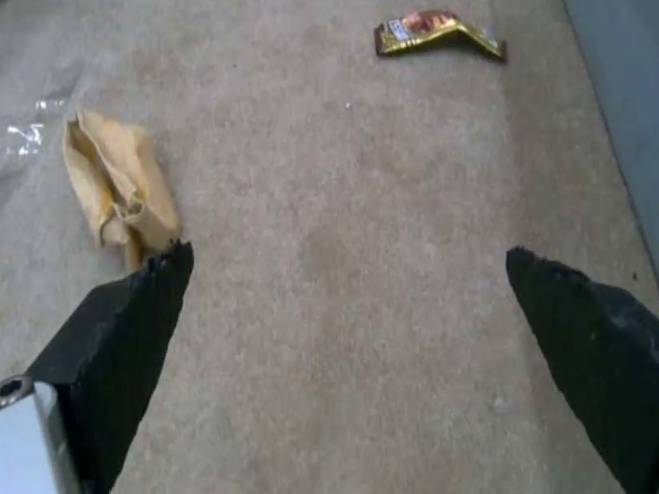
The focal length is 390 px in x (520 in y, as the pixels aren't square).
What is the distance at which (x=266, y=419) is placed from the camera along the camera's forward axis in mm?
334

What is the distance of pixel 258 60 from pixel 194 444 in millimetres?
459

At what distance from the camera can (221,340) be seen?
0.38 metres

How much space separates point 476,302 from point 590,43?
37.2 centimetres

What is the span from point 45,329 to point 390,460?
36.0 cm

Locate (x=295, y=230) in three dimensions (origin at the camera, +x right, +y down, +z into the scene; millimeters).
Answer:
(-39, -14, 440)

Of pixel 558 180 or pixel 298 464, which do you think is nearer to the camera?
pixel 298 464

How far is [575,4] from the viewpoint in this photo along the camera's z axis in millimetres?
596

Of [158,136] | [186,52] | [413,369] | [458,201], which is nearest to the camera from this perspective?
[413,369]

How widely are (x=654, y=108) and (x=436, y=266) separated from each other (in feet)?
0.78

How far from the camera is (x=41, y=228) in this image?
463mm

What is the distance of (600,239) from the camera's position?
41.3cm

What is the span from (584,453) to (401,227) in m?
0.23

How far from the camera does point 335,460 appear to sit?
0.32 meters

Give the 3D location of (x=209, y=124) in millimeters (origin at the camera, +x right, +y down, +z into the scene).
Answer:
(-170, -130, 547)

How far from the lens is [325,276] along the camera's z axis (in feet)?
1.33

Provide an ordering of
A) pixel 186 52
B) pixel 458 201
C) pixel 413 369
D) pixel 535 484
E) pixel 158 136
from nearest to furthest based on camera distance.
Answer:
pixel 535 484 < pixel 413 369 < pixel 458 201 < pixel 158 136 < pixel 186 52

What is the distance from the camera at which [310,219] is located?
0.45 m

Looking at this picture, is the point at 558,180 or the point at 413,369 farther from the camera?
the point at 558,180

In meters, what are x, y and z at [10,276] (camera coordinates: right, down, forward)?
(-0.362, 0.025, 0.427)

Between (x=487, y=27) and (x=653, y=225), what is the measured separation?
1.167ft

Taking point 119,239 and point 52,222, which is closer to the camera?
point 119,239

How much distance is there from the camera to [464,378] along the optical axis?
0.34m
